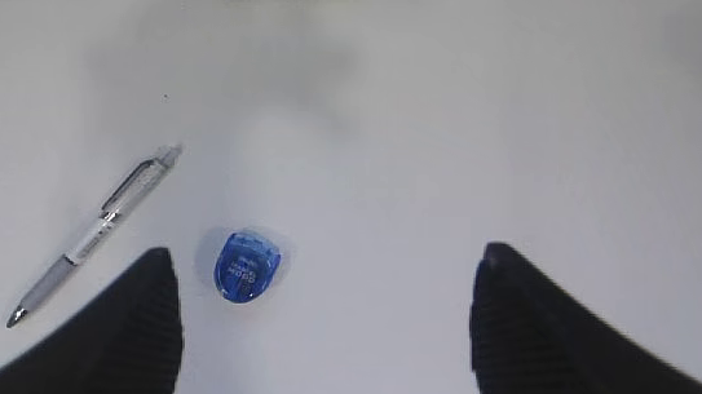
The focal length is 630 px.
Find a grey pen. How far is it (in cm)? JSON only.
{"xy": [151, 171], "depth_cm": 41.8}
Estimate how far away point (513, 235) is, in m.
0.420
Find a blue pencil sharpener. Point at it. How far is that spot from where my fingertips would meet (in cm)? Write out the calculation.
Where the fingertips would meet: pixel (321, 263), depth ≈ 12.1 cm
Blue pencil sharpener: pixel (250, 257), depth ≈ 39.9 cm
Ahead = object depth - fingertip depth = 39.9 - 12.1 = 27.8 cm
Right of the fingertips ≈ -4.8 cm
Down from the fingertips ≈ 5.4 cm
Total distance = √(ahead² + right² + down²) = √(27.8² + (-4.8)² + 5.4²) = 28.7 cm
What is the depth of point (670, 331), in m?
0.410
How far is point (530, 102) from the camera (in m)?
0.437
